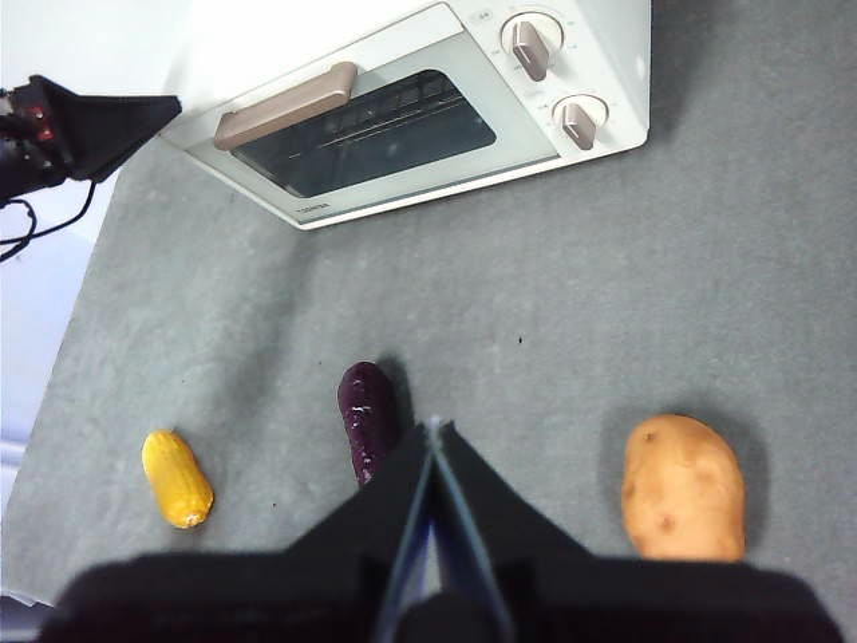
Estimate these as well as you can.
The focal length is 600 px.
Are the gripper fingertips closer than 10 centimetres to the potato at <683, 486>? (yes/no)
no
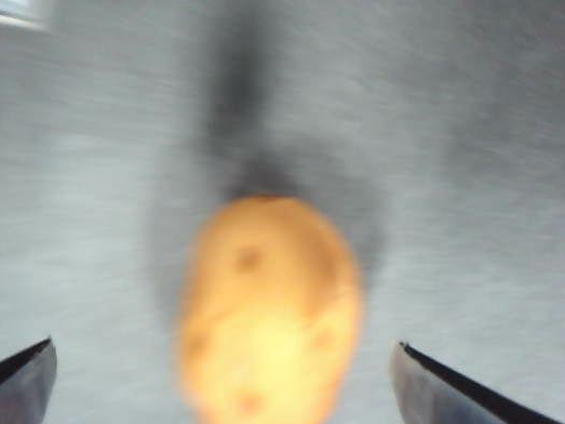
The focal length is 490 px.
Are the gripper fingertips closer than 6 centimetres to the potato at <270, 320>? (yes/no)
yes
